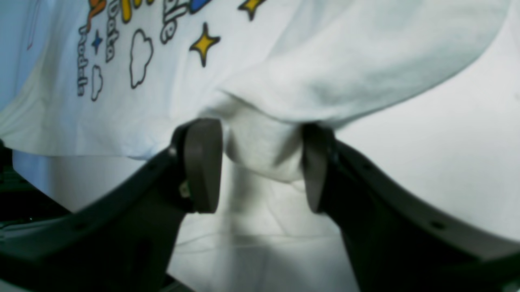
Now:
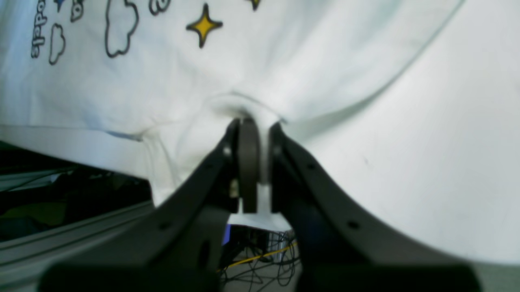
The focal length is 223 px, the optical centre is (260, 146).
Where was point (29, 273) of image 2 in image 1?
out of view
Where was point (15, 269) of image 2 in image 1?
out of view
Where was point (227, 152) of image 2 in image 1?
on the gripper
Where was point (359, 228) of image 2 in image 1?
on the gripper
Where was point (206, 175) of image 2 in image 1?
on the gripper
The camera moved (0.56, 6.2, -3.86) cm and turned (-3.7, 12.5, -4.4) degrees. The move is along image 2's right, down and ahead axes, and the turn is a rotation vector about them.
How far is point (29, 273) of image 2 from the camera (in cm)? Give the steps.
Match in image 1: out of view, so can't triangulate
Depth ≈ 17.1 cm
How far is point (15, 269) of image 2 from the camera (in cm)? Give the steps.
Match in image 1: out of view, so can't triangulate
Depth ≈ 16.7 cm
